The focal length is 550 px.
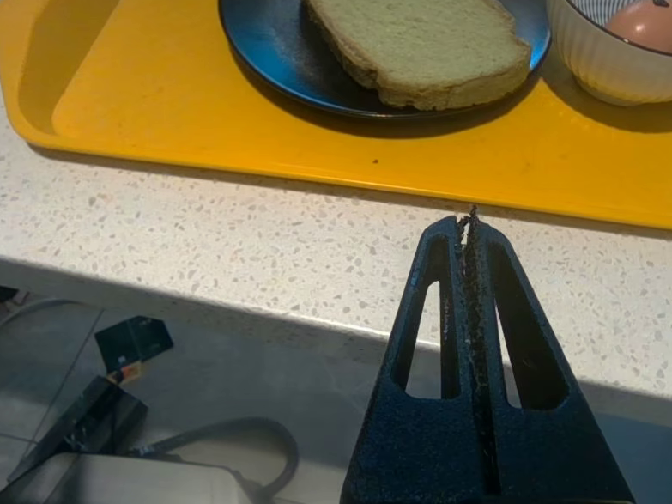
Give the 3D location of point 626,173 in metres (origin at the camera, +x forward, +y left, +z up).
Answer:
(0.292, -0.161, 0.044)

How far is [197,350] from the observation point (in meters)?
1.162

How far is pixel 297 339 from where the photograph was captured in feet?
0.907

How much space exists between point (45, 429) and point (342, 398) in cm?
55.1

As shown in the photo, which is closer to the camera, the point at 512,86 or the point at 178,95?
the point at 512,86

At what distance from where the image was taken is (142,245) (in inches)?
10.99

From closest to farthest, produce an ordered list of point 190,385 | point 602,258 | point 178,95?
point 602,258 < point 178,95 < point 190,385

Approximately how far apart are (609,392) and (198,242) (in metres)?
0.207

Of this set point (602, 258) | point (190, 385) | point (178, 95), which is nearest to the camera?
point (602, 258)

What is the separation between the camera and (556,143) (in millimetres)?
302

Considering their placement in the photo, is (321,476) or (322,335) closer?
(322,335)

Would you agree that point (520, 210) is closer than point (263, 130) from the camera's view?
Yes

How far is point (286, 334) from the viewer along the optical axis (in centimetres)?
27.3

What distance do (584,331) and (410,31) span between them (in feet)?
0.637

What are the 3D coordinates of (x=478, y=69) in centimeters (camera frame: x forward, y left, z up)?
(28.7, -7.5, 9.7)

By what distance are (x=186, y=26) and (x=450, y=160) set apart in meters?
0.188

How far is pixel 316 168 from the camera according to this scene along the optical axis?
284mm

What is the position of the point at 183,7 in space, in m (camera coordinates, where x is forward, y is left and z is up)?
(0.368, 0.096, 0.155)

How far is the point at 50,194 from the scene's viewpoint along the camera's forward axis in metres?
0.296

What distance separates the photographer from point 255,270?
0.270 m

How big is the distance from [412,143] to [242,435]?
2.925ft

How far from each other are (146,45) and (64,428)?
2.912 ft

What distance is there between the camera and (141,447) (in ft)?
3.452
